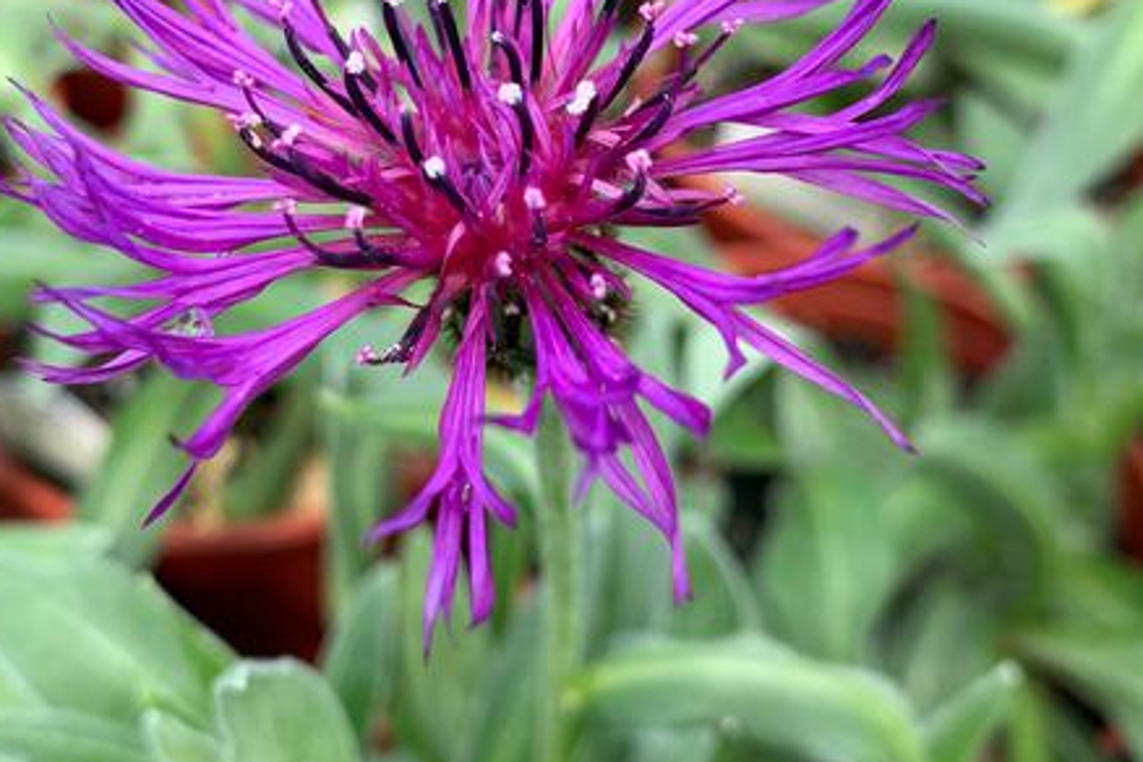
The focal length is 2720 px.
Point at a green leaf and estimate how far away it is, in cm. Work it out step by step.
Pixel: (771, 708)
Opposite edges: (601, 661), (922, 752)
Span in the image = √((922 − 601)² + (752 − 661)²) = 334 px
Physical span ≈ 2.6 cm
Depth = focal length × physical span / span in the image = 2720 × 2.6 / 334 = 21.2 cm
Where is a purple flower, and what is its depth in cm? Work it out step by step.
Pixel: (489, 144)
Opposite edges: (50, 293), (927, 35)
Span in the image = √((927 − 50)² + (293 − 35)²) = 914 px
Physical span ≈ 5.9 cm
Depth = focal length × physical span / span in the image = 2720 × 5.9 / 914 = 17.6 cm
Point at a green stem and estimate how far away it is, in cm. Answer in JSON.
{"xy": [554, 669], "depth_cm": 20.4}
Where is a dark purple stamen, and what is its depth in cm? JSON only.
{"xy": [298, 168], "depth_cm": 17.3}
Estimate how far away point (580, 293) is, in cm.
17.2
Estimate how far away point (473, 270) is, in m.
0.172
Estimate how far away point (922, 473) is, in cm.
30.4
